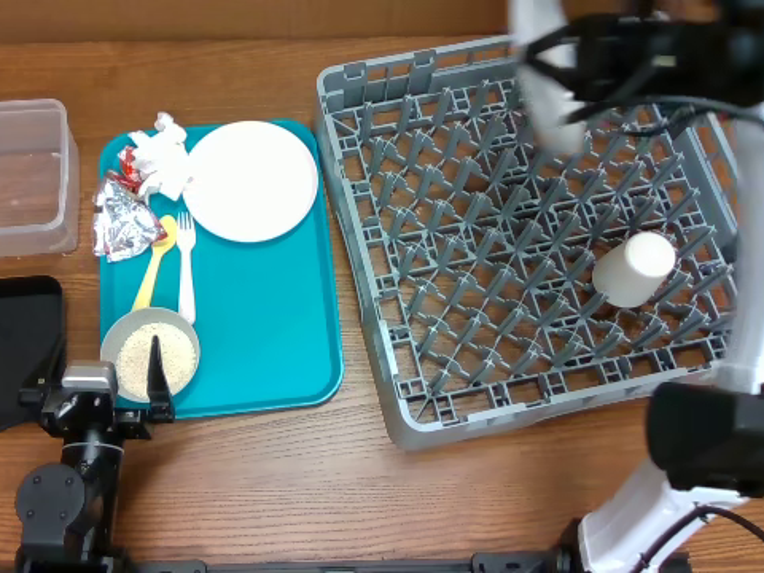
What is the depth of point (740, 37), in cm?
44.4
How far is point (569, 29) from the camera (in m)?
0.605
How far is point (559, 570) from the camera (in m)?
0.700
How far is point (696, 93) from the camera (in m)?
0.541
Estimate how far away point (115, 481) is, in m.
0.687
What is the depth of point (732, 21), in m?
0.519
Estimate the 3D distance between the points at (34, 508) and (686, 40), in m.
0.617
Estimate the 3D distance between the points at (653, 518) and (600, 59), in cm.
35.8
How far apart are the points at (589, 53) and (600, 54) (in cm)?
3.7
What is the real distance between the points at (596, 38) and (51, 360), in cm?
56.9
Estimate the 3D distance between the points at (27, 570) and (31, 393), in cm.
15.8
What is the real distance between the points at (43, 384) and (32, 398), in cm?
2.0
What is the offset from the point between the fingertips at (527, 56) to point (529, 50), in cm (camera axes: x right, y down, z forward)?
-0.1, -0.3, -0.7
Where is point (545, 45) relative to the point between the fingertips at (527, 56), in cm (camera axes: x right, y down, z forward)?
0.8, -0.2, -2.3
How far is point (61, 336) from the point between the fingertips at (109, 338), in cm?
4.8
